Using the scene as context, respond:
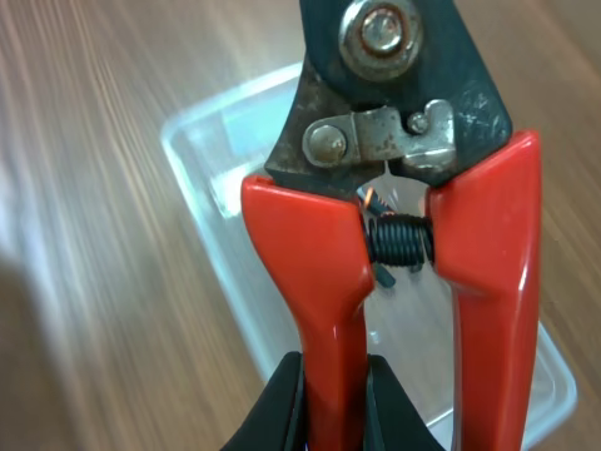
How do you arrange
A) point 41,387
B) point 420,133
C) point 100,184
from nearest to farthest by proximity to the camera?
point 420,133 < point 41,387 < point 100,184

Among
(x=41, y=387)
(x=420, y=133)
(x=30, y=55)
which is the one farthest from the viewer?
(x=30, y=55)

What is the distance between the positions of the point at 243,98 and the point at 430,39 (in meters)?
0.370

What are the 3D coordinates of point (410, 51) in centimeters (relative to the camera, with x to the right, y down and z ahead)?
(1.8, -2.9, 6.5)

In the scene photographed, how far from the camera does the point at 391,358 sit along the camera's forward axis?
0.351 metres

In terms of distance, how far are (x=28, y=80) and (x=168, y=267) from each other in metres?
0.235

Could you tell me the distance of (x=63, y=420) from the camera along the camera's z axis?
33.6 cm

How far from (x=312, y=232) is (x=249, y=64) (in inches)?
15.44

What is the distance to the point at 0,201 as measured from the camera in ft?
1.251

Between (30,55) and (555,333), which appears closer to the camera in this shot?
(555,333)

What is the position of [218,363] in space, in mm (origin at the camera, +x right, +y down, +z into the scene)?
(-68, 116, 348)

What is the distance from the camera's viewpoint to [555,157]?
40.4cm

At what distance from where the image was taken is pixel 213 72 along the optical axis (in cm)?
42.1

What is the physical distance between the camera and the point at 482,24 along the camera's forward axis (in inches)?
17.53

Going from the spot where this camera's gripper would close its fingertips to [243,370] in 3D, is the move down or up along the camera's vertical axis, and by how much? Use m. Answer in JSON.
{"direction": "down", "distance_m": 0.087}

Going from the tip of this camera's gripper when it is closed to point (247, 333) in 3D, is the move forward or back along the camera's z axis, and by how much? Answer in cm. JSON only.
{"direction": "forward", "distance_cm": 26.0}

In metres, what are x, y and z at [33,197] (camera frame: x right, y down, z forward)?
(-0.239, -0.025, 0.383)

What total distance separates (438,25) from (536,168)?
1.16 inches

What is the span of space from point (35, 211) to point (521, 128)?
0.479 meters

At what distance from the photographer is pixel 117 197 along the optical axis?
0.385 meters

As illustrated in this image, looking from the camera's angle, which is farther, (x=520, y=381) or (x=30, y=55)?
(x=30, y=55)

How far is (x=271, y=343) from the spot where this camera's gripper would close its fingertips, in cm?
26.9

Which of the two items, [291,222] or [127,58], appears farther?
[127,58]

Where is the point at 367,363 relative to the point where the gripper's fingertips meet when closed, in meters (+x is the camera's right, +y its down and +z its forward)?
(0.006, -0.006, -0.013)

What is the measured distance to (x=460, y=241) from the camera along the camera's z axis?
0.071 metres

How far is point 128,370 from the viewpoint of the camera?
34.6cm

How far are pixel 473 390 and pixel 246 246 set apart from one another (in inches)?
12.18
